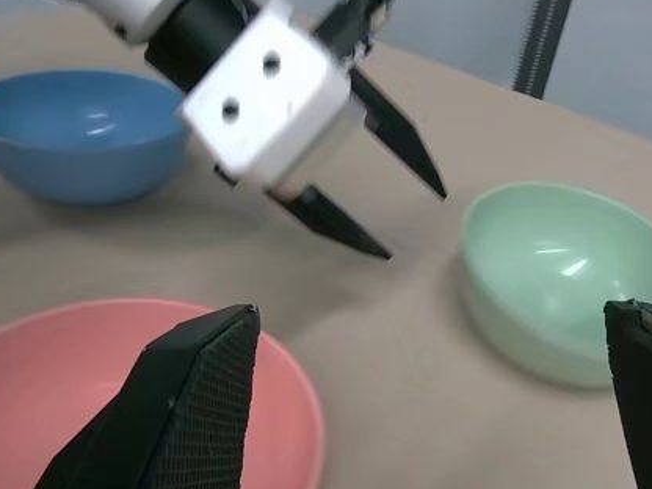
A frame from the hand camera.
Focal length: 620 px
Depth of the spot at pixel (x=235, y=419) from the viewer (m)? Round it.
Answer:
about 0.09 meters
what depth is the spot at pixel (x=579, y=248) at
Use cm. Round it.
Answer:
about 36 centimeters
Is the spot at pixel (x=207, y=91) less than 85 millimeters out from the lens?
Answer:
no
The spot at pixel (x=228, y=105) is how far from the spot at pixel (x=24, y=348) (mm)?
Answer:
about 128 millimeters
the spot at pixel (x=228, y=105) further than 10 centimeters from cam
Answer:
yes
